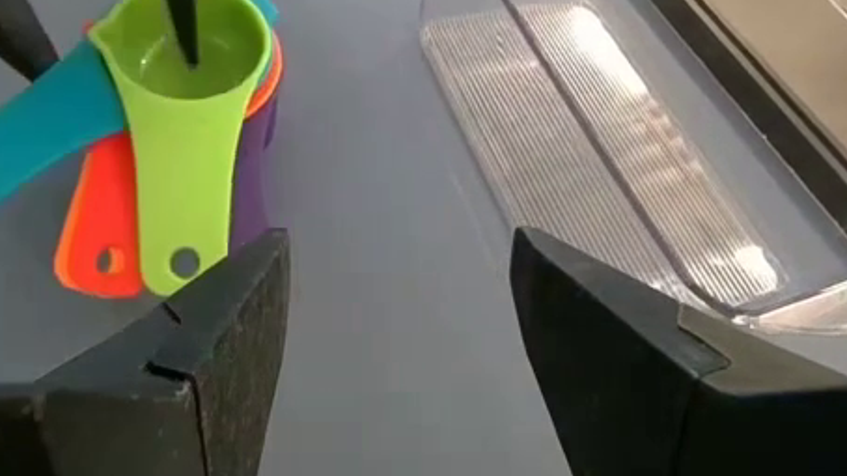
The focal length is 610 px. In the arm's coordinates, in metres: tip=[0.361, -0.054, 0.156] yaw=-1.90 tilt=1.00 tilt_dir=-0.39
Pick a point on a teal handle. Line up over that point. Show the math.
Teal handle: at (66, 112)
Spot straight below the gripper: (345, 450)
Offset right in the picture ≈ -0.112 m
Offset up in the picture ≈ 0.098 m
Picture right, in the arm's axes = (cos(yaw), sin(yaw)) = (cos(-1.90), sin(-1.90)) = (-0.323, -0.946)
Picture up, in the arm's axes = (-sin(yaw), cos(yaw)) = (0.946, -0.323)
Move = offset right · picture right + offset up · picture up = -0.112 · (-0.323, -0.946) + 0.098 · (0.946, -0.323) = (0.129, 0.074) m
New position = tip + move = (0.361, -0.054) + (0.129, 0.074) = (0.490, 0.020) m
Distance to move = √(0.129² + 0.074²) = 0.149 m
Lined up already (within 0.02 m)? 0.149 ≥ 0.02, so no
